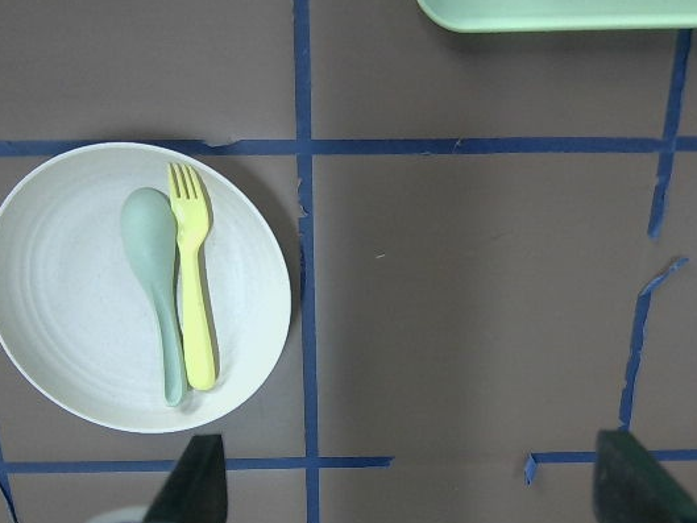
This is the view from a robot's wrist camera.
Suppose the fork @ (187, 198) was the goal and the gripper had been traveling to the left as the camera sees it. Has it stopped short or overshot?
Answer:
stopped short
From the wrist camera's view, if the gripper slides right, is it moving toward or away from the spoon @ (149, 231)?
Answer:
away from
